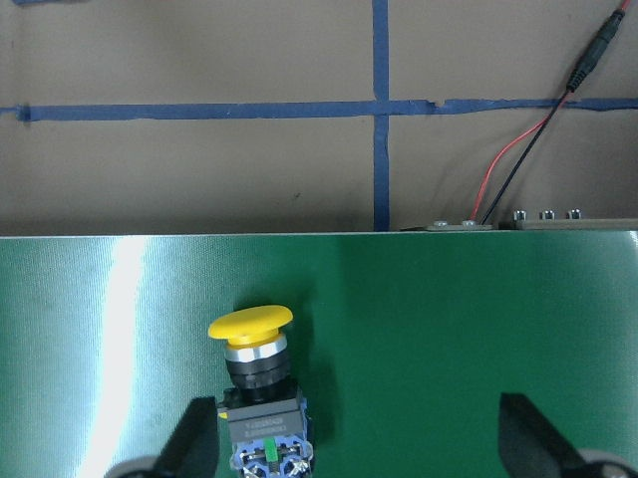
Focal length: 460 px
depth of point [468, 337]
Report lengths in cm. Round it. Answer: 24 cm
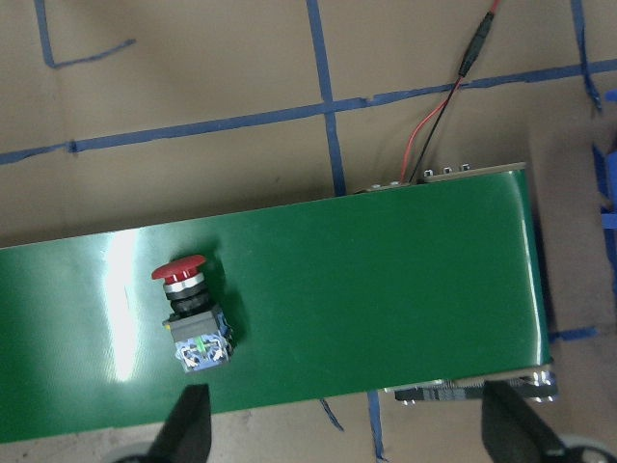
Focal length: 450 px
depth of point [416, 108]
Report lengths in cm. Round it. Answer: 41 cm
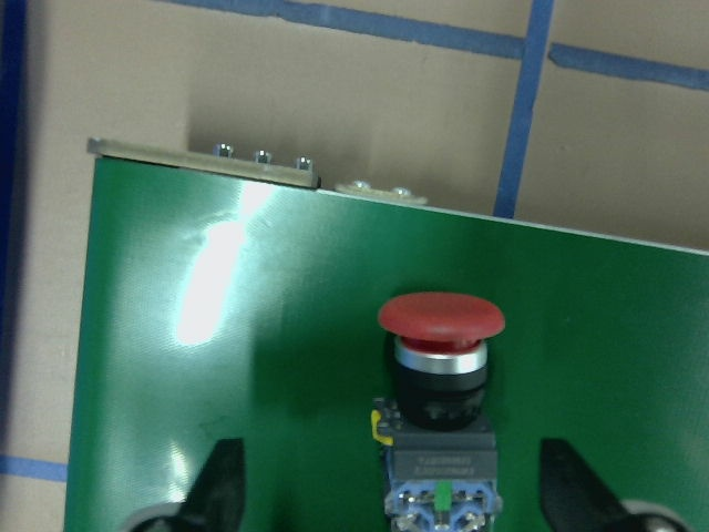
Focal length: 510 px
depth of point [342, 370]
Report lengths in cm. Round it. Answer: 19 cm
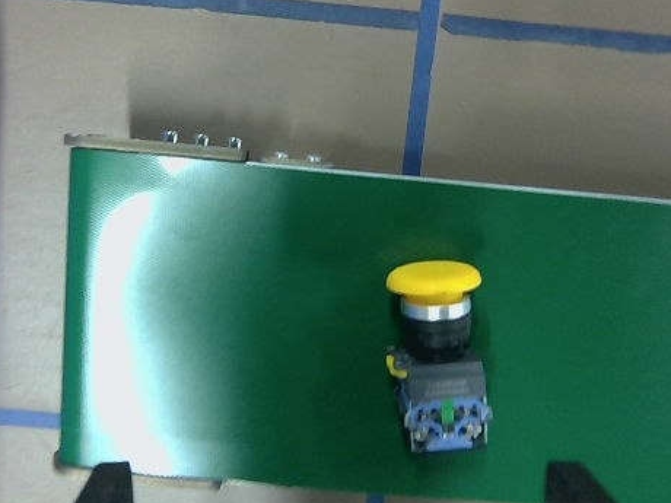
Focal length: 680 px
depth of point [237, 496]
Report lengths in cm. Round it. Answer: 40 cm
